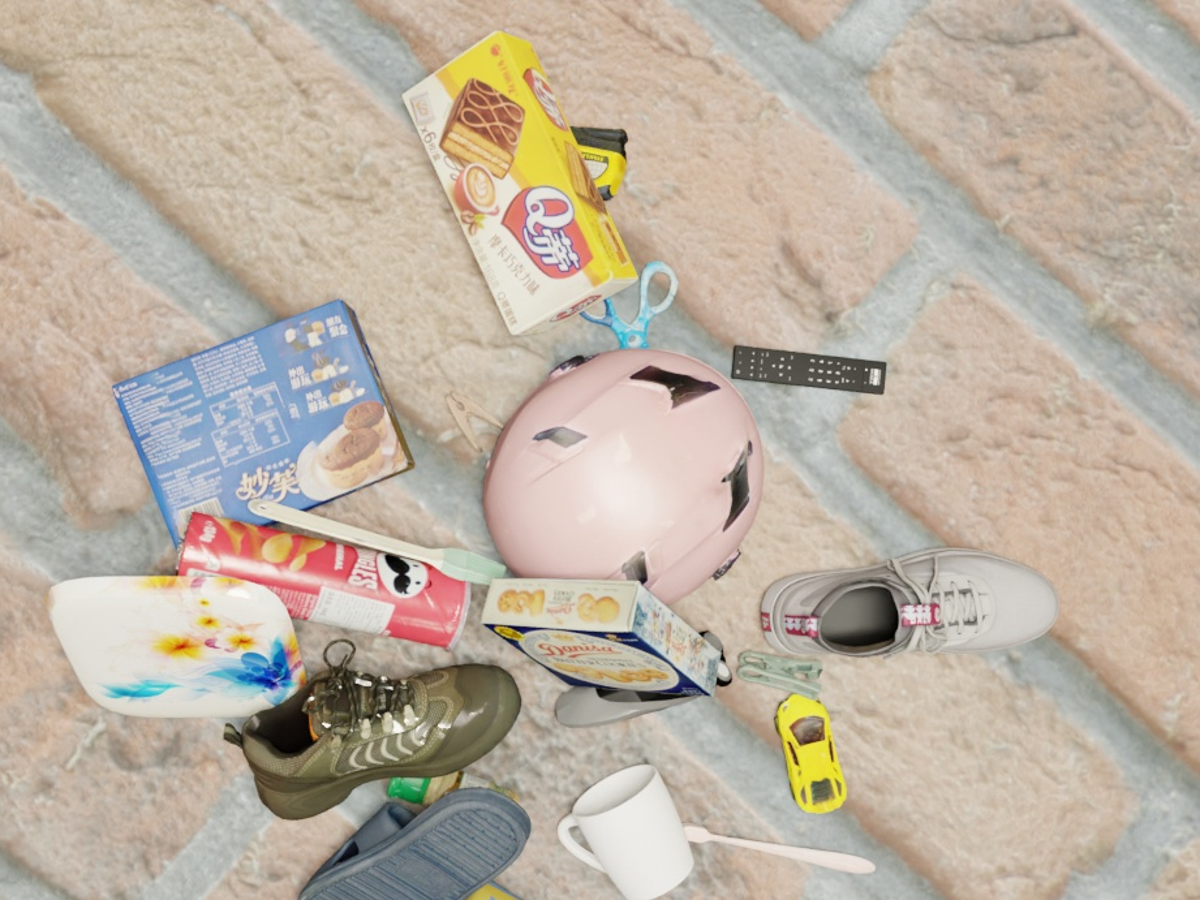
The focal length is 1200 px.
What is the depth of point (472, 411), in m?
1.04
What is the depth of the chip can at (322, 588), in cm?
98.4
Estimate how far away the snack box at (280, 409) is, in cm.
102.0
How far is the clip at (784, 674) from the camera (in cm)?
106.6
